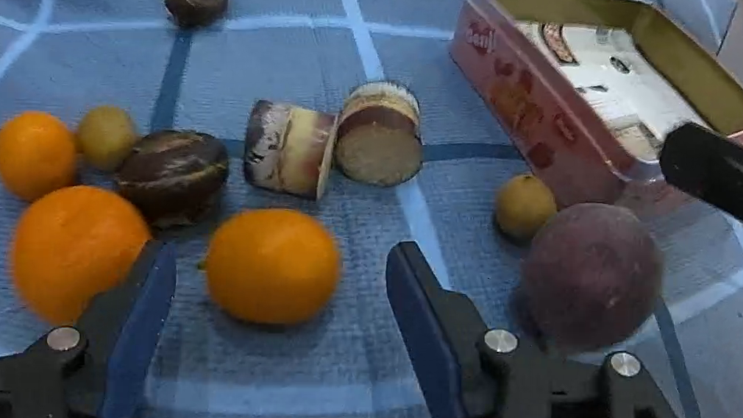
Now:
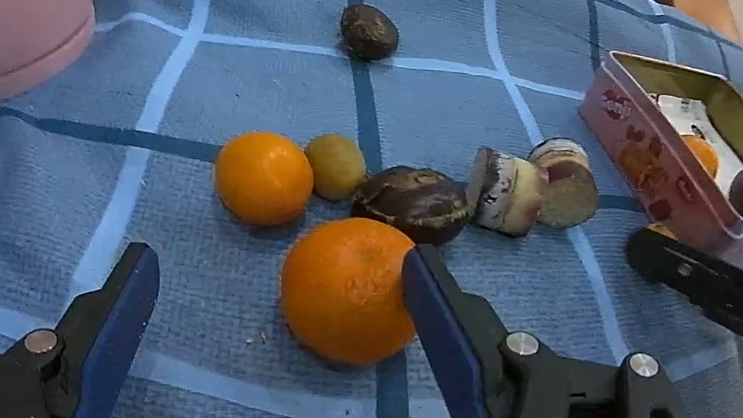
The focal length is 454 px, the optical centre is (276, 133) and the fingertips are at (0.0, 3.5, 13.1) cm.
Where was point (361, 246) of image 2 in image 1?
[67, 213]
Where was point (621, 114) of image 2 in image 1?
[488, 47]
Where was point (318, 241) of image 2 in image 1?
[33, 209]
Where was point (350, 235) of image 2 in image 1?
[62, 204]
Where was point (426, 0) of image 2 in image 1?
out of view
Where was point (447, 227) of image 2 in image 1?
[192, 188]
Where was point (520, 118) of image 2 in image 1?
[362, 66]
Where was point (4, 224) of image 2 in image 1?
out of view
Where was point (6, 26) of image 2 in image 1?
out of view
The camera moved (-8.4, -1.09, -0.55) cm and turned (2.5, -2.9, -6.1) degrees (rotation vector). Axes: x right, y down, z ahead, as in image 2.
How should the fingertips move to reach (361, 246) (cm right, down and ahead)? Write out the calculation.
Same point in image 1: (67, 213)
Lens distortion: too large to triangulate
Depth ≈ 12.9 cm
Right of the camera = (x − centre x) × depth ÷ focal length = (361 − 276) × 12.9 ÷ 454 = 2.4 cm
Down from the camera = (y − centre y) × depth ÷ focal length = (246 − 133) × 12.9 ÷ 454 = 3.2 cm
From the fingertips = (right, down, depth) − fingertips = (2.4, 3.2, 12.9) − (0.0, 3.5, 13.1) = (2.4, -0.3, -0.2) cm
Between the fingers? maybe
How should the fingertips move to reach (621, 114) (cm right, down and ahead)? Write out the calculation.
Same point in image 1: (488, 47)
Lens distortion: too large to triangulate
Depth ≈ 21.8 cm
Right of the camera ≈ 21.1 cm
Down from the camera ≈ -1.2 cm
From the fingertips = (right, down, depth) − fingertips = (21.1, -1.2, 21.8) − (0.0, 3.5, 13.1) = (21.1, -4.7, 8.7) cm
Between the fingers? no
